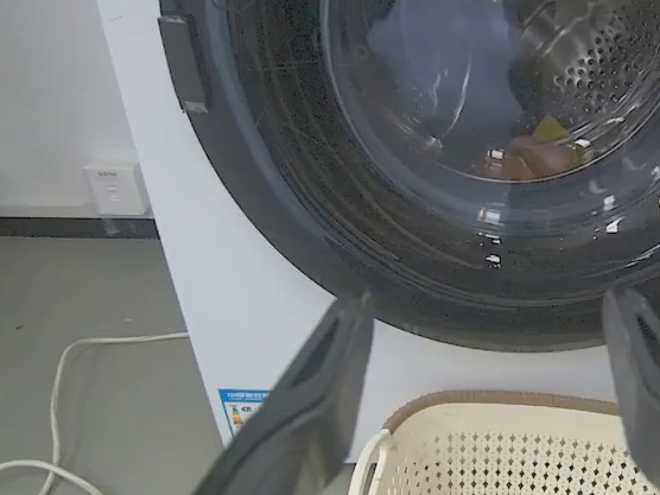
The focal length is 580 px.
Question: What is the depth value of the washing machine @ <260, 299>? Tell me briefly.
Answer: 57.2 cm, roughly.

Question: What is the depth value of the cream perforated basket @ <403, 451>? Tell me briefly.
Answer: 56.4 cm, roughly.

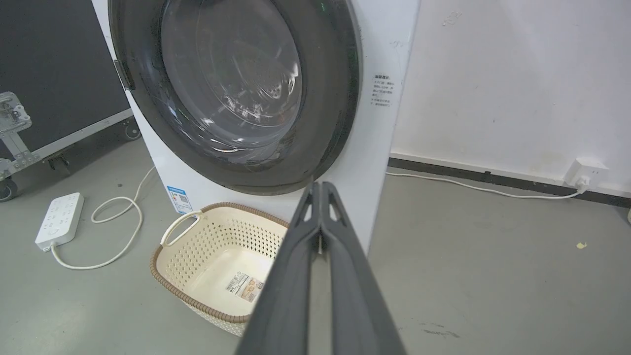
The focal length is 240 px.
Question: What is the depth value of point <365, 47>? Tell me briefly.
Answer: 34.9 cm, roughly.

Question: What is the depth value of the door @ <335, 99>? Tell me briefly.
Answer: 36.5 cm, roughly.

